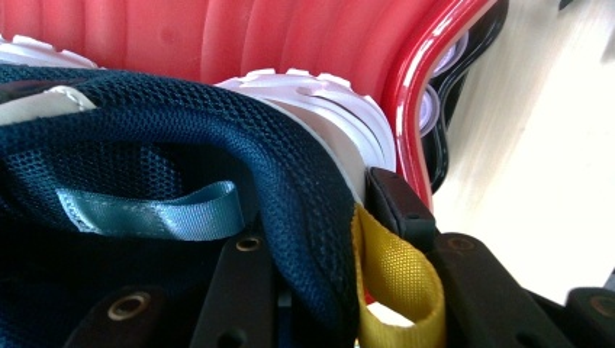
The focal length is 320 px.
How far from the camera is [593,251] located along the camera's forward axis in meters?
0.393

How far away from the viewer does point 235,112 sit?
7.8cm

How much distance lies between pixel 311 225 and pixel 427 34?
0.123 metres

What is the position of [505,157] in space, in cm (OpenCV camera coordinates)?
(26.1, -2.2, 41.3)

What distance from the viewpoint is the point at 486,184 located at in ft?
1.410

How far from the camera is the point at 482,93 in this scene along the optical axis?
41.0 centimetres

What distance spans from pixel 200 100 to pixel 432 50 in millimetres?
119

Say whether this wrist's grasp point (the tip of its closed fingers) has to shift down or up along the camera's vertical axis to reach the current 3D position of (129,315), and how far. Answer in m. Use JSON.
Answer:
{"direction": "down", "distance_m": 0.017}

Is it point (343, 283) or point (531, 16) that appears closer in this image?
point (343, 283)

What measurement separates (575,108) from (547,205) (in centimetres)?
12.4

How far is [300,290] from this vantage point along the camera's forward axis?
6.6 centimetres

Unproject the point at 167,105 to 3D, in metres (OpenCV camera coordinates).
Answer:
(-0.034, -0.017, 0.076)

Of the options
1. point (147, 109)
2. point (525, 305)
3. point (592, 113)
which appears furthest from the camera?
point (592, 113)

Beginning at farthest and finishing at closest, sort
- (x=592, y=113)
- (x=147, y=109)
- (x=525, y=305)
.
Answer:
(x=592, y=113)
(x=147, y=109)
(x=525, y=305)

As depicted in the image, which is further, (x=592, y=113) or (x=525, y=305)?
(x=592, y=113)

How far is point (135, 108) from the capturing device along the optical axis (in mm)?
75

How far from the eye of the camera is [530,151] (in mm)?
401

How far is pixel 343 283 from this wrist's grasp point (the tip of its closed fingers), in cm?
4.9

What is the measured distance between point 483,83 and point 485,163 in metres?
0.105

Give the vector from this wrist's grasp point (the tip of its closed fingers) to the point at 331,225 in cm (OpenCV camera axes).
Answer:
(-0.4, 0.4, -4.2)

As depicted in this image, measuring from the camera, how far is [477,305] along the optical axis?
54mm

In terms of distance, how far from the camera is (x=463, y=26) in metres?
0.146

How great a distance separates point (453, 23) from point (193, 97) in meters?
0.127

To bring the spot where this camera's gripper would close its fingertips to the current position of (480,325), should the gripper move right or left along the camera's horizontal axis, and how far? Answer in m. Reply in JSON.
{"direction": "right", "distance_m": 0.018}

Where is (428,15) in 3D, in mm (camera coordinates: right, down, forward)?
(57, -75, 147)

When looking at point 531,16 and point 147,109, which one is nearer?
point 147,109

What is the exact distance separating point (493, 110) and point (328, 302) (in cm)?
43.1
